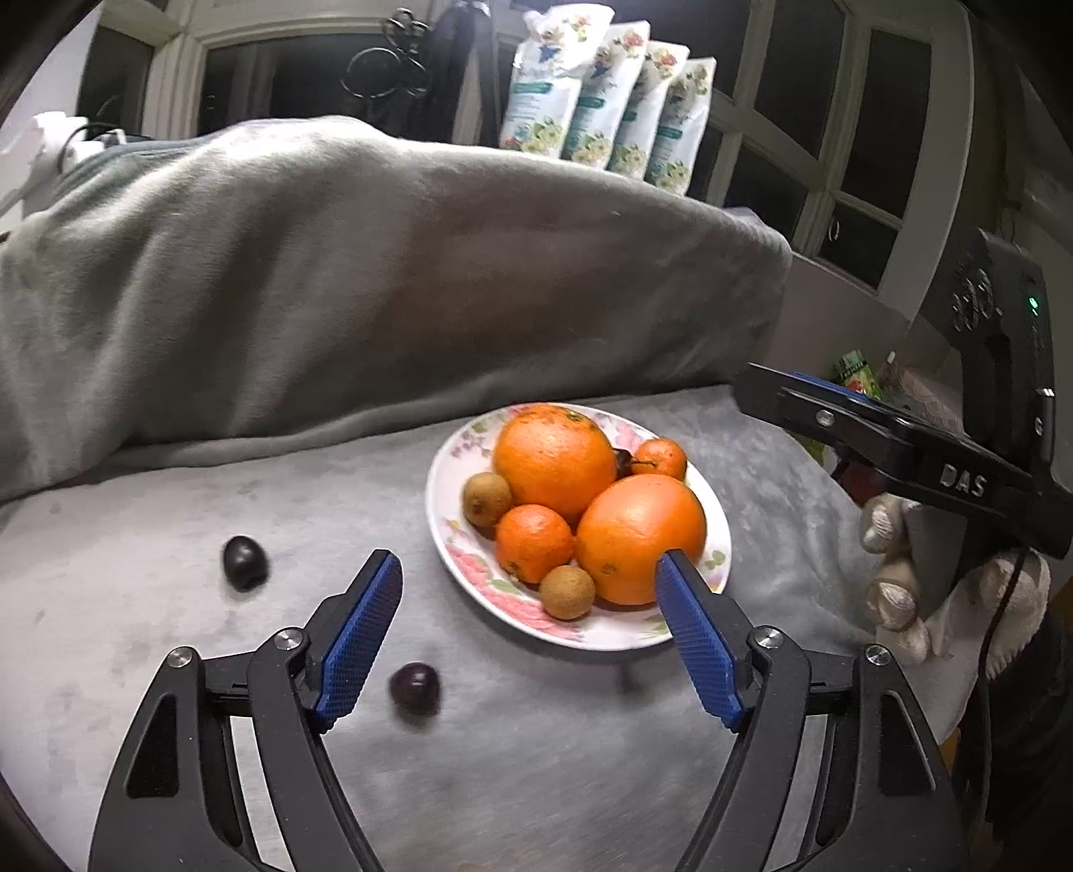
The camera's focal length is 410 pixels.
nearer of the small round brown fruit at pixel <568, 591> and the flowered plate = the small round brown fruit
the small round brown fruit at pixel <568, 591> physical width = 2.5 cm
the small round brown fruit at pixel <568, 591> / the flowered plate at pixel <463, 455> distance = 10.9 cm
